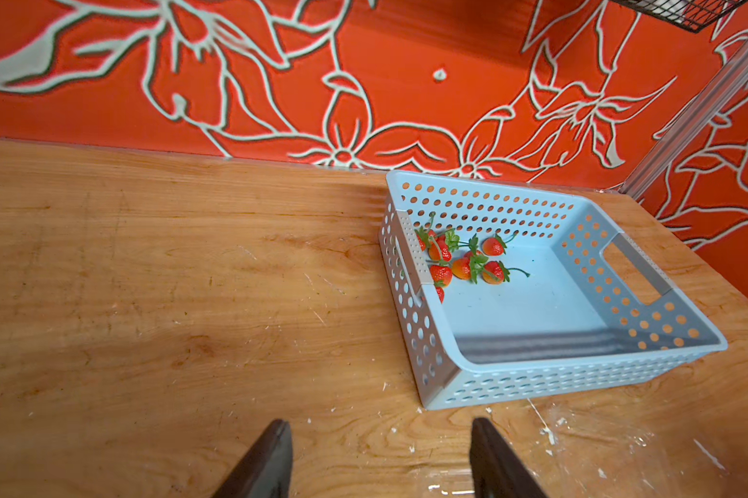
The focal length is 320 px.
How far would my fingertips travel in a straight line to get to the strawberry near (444, 279) in centimetres? No need to be exact. Reply in plain English.
Answer:
Around 26 cm, I'd say.
How far would my fingertips travel in a straight line to get to the light blue basket near (553, 333) in centimetres? No need to be exact. Reply in plain English.
Answer:
Around 33 cm, I'd say.
